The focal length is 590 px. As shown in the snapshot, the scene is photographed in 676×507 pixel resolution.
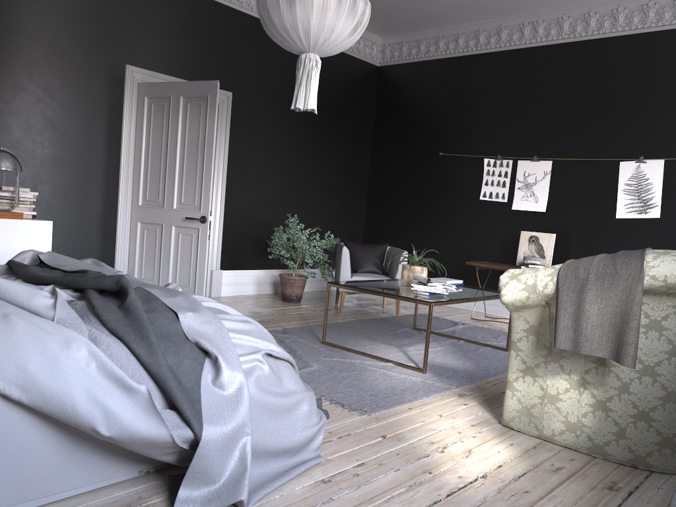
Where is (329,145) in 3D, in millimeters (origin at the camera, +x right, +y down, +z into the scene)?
(-121, -1758, 8602)

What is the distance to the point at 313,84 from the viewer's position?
3.99 metres

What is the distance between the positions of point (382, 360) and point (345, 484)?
2241 mm

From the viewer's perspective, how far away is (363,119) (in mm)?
9090

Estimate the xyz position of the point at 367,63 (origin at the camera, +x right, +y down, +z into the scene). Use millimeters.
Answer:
(451, -3096, 8994)

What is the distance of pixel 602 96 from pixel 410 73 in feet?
9.45

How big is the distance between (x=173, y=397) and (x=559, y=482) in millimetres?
1831

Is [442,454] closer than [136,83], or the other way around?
[442,454]

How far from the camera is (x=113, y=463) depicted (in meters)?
2.34

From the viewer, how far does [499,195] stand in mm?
7857

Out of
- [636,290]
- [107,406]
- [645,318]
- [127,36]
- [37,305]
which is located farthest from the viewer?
[127,36]

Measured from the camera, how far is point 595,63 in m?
7.02

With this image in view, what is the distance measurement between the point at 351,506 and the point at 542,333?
5.05 ft

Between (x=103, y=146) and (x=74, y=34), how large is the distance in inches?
43.2

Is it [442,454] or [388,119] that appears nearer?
[442,454]

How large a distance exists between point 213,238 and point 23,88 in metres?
2.63

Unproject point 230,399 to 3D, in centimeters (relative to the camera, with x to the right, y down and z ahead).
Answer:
(-44, 55, 241)

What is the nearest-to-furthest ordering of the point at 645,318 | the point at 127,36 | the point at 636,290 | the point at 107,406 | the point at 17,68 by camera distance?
the point at 107,406 → the point at 636,290 → the point at 645,318 → the point at 17,68 → the point at 127,36

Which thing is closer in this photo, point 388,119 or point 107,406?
point 107,406

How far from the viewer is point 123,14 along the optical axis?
6071mm

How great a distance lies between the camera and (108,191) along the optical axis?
619 cm

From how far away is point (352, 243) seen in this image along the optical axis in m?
7.30

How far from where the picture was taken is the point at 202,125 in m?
5.94
